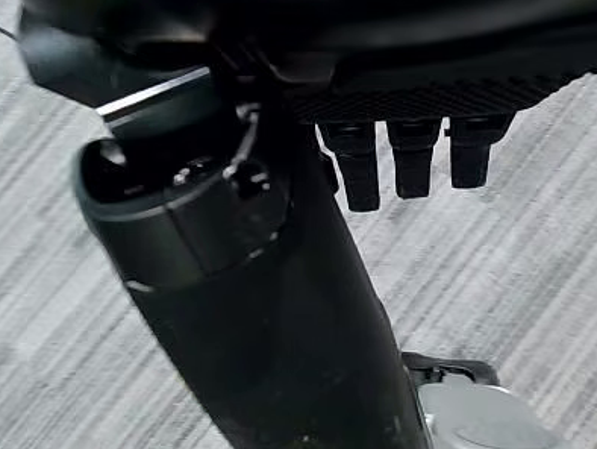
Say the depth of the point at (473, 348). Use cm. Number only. 59.8
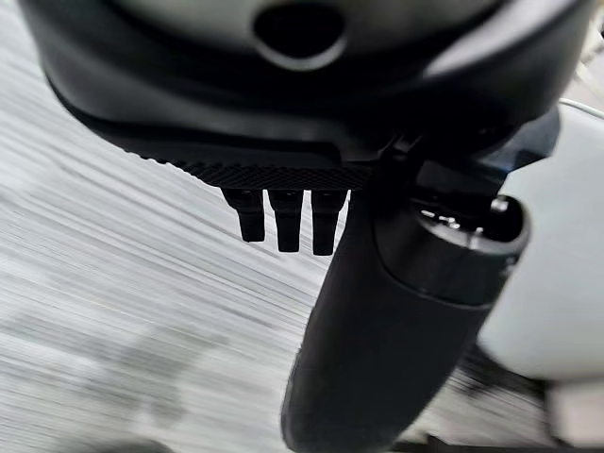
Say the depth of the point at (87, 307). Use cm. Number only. 41.1
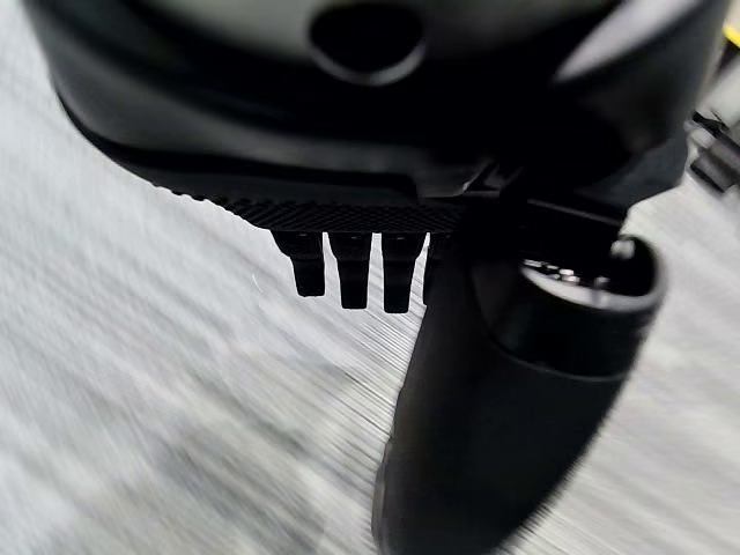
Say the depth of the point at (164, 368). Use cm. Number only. 23.7
